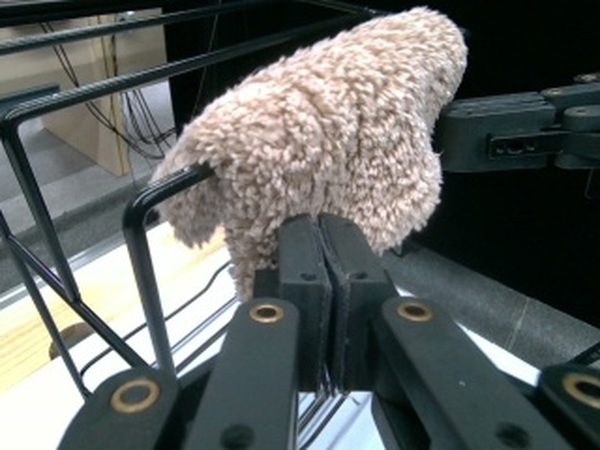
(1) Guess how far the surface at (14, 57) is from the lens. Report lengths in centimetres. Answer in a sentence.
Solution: The surface at (14, 57) is at a depth of 107.5 cm.
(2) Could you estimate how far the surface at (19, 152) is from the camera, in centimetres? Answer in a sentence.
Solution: The surface at (19, 152) lies at roughly 9.9 cm from the camera.
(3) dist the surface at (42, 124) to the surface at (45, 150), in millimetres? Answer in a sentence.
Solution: In the real scene, the surface at (42, 124) and the surface at (45, 150) are separated by 236 mm, point to point.
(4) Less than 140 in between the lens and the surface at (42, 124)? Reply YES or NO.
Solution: YES.
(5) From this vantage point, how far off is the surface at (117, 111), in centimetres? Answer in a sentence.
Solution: In this image, the depth of the surface at (117, 111) is roughly 138.4 cm.
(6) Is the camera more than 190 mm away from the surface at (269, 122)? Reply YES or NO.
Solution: NO.
